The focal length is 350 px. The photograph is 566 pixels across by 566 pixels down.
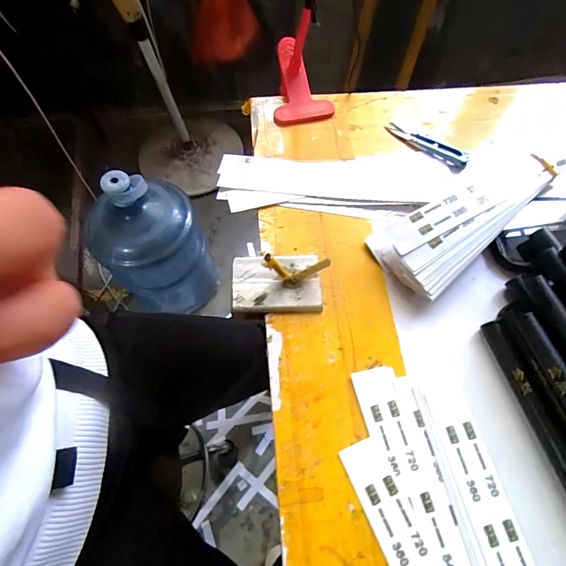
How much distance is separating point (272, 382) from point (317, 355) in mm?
44

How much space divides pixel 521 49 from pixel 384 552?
188.7 cm

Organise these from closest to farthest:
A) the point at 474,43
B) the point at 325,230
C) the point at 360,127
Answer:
1. the point at 325,230
2. the point at 360,127
3. the point at 474,43

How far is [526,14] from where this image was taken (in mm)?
1307

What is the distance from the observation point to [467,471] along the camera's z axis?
0.848ft

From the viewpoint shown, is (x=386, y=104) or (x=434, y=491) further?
(x=386, y=104)

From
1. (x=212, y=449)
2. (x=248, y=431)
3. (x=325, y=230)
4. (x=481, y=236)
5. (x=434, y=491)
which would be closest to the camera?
(x=434, y=491)

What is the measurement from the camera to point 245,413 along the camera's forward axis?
3.165 feet

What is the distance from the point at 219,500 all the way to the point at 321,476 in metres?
0.762

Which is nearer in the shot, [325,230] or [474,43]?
[325,230]

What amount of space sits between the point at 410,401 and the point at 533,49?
1811 mm

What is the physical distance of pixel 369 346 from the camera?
0.302 m

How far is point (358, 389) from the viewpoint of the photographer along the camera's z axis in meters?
0.285

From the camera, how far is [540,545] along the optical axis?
0.790ft

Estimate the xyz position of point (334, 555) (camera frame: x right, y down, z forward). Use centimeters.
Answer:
(3.5, 18.5, 23.7)

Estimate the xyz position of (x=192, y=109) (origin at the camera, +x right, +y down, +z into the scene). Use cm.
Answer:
(-37.5, -71.6, 144.5)

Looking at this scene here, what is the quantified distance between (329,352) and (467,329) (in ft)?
0.409

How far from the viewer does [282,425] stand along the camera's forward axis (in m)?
0.273

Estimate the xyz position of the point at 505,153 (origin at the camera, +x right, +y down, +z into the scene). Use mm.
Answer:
(273, -159, 430)

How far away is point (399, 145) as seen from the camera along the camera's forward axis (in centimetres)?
41.1

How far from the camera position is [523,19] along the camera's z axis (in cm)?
133.1

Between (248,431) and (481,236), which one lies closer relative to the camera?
(481,236)

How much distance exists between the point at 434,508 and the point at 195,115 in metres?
1.554
